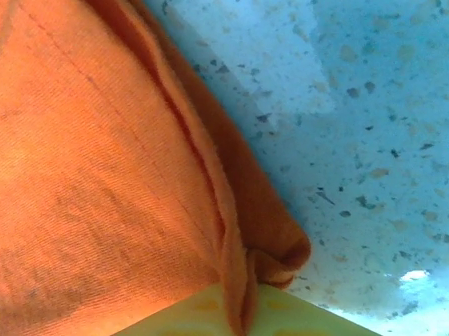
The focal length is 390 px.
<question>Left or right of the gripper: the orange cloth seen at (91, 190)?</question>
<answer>Left.</answer>
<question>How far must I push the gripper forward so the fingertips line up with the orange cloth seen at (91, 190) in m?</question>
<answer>0.018 meters.</answer>
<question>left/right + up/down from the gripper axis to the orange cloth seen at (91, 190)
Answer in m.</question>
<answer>0.039 meters left / 0.021 meters up.</answer>
